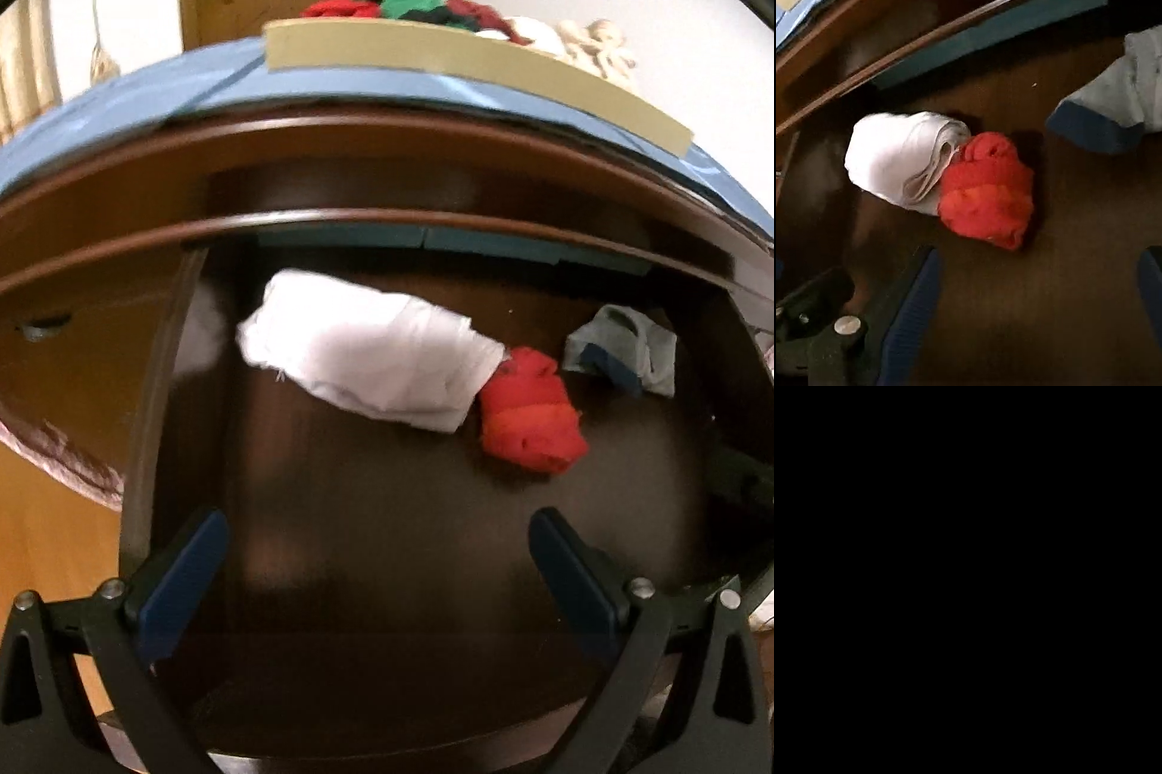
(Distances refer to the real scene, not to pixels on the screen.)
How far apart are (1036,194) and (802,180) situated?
20.8cm

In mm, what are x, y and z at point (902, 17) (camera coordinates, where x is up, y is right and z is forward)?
(86, -36, 170)

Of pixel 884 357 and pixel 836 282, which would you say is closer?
pixel 884 357

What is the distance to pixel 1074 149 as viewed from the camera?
234 millimetres

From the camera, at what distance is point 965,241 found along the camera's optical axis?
26.0 centimetres

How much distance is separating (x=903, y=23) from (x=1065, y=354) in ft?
0.648

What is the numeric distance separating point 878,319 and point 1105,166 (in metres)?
0.175

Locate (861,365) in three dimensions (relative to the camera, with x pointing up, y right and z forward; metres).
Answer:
(-0.037, -0.024, 0.072)

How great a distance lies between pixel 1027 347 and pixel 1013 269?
50 mm

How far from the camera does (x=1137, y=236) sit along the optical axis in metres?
0.190

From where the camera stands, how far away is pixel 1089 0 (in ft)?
0.843

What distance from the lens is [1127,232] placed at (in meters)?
0.194

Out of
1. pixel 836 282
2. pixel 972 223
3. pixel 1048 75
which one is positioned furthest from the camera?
pixel 1048 75

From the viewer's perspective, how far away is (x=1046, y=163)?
24.2 cm

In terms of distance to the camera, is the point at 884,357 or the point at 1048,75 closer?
the point at 884,357

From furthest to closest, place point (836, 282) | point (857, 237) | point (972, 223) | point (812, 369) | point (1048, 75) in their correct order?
1. point (857, 237)
2. point (1048, 75)
3. point (972, 223)
4. point (836, 282)
5. point (812, 369)

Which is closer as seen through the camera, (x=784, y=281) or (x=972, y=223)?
(x=972, y=223)

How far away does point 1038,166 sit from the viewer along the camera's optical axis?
0.803 ft

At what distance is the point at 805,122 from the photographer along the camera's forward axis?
315 mm

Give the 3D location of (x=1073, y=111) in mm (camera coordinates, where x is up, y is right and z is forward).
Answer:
(48, 61, 210)

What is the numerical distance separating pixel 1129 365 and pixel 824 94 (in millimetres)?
254

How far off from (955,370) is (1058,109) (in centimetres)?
18.0

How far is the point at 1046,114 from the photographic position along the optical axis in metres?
0.256
